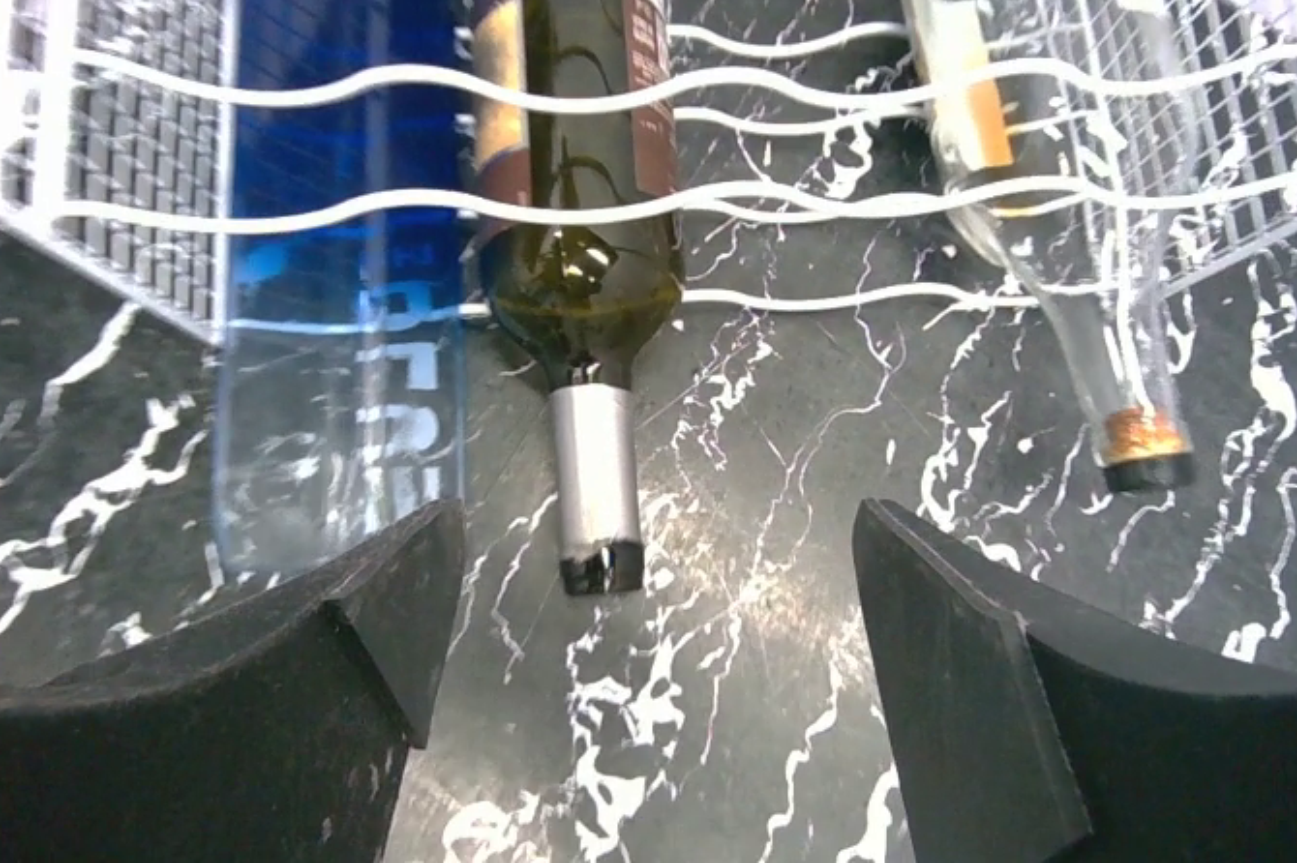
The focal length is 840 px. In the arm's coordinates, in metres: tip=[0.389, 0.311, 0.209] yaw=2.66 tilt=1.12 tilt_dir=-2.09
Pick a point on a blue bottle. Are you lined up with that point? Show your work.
Blue bottle: at (339, 378)
Spot straight below the gripper: (628, 560)
Offset right in the image ≈ -0.108 m
Offset up in the image ≈ 0.071 m
Image right, in the arm's axes = (cos(yaw), sin(yaw)) = (cos(2.66), sin(2.66)) = (-0.886, 0.463)
Image up, in the arm's axes = (-sin(yaw), cos(yaw)) = (-0.463, -0.886)
Move = offset right * image right + offset up * image up = -0.108 * (-0.886, 0.463) + 0.071 * (-0.463, -0.886) = (0.063, -0.113) m
New position = tip + move = (0.389, 0.311) + (0.063, -0.113) = (0.452, 0.198) m
Distance to move = sqrt(0.063^2 + (-0.113)^2) = 0.129 m
Lined up (within 0.02 m)? 0.129 >= 0.02, so no
